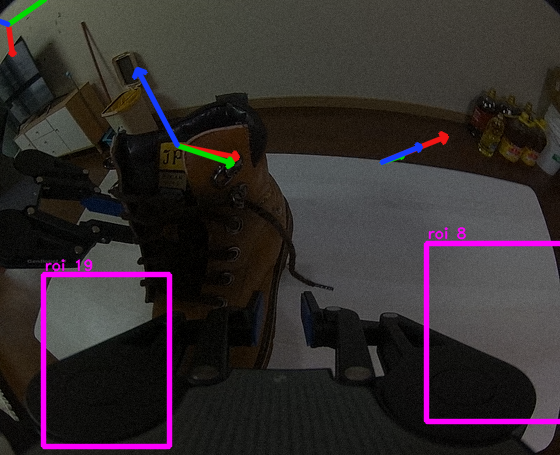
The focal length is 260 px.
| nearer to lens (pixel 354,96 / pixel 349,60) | Pixel 349,60. |
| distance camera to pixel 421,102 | 1.29m. |
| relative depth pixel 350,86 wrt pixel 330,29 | 0.31m. |
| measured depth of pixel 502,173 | 1.11m. |
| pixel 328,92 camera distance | 1.44m. |
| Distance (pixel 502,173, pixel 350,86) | 1.08m. |
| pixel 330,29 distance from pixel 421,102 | 0.71m. |
